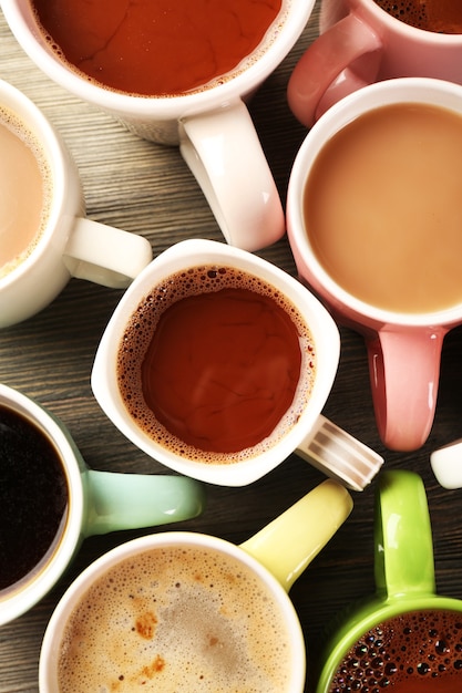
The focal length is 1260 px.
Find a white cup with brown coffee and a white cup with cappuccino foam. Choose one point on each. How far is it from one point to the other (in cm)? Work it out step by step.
White cup with brown coffee: at (224, 370), depth: about 42.9 cm
White cup with cappuccino foam: at (192, 610), depth: about 42.7 cm
Offset in the image plane: about 8.2 cm
Depth offset = 42.9 - 42.7 = 0.2 cm
Total distance = sqrt(offset in the image plane^2 + depth offset^2) = sqrt(8.2^2 + 0.2^2) = 8.2 cm
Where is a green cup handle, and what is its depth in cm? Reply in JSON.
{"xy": [402, 537], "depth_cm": 40.9}
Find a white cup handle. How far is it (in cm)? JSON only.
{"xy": [234, 175], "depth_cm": 38.0}
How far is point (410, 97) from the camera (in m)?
0.405
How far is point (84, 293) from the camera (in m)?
0.451
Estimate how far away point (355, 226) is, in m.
0.413
